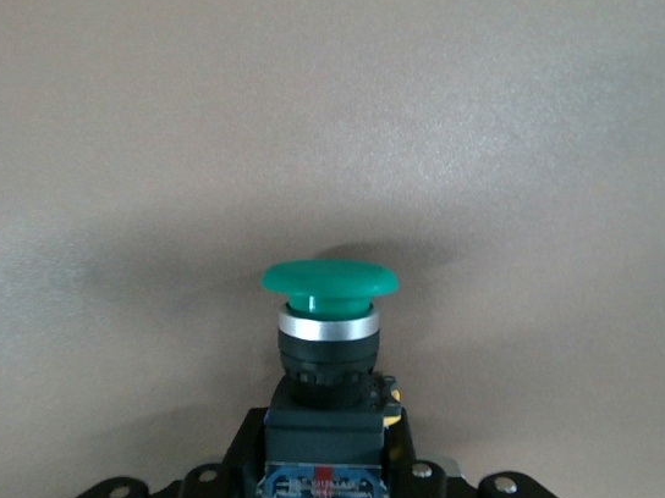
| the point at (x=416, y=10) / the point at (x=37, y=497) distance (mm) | 216 |
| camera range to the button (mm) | 137 |
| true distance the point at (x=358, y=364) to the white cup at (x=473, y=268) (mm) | white cup not visible |
